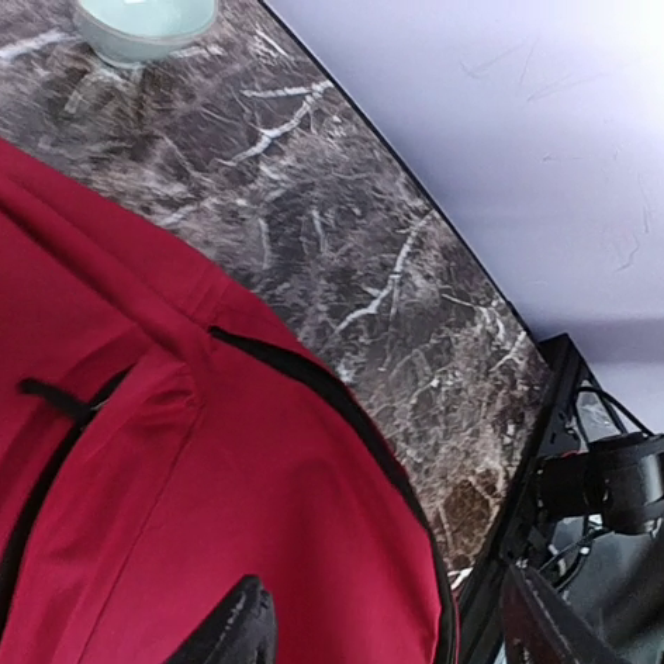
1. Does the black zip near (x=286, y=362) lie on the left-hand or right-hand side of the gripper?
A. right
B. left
B.
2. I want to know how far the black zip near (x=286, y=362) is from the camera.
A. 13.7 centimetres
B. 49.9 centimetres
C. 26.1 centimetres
C.
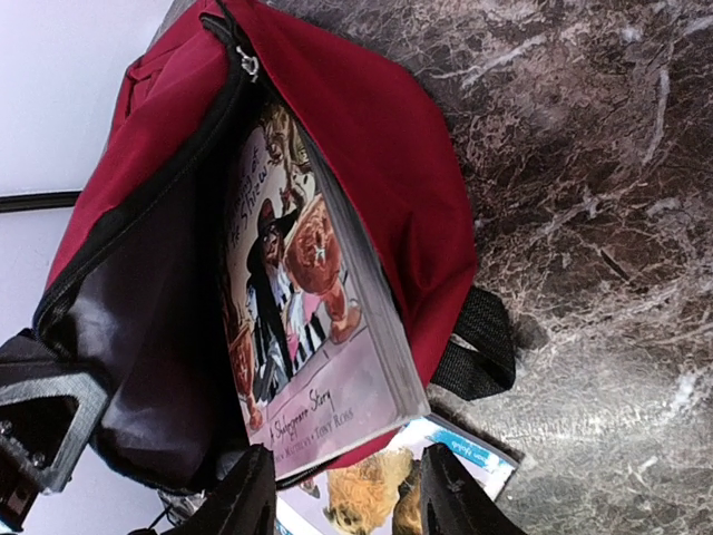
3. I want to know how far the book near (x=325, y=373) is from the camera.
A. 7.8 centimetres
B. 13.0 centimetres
B.
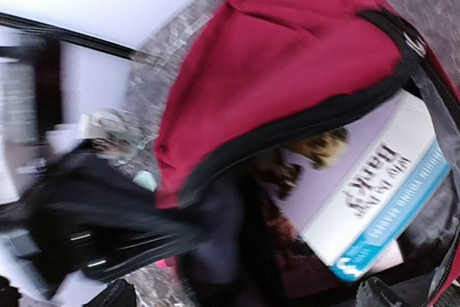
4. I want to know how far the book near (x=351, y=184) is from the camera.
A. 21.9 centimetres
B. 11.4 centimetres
A.
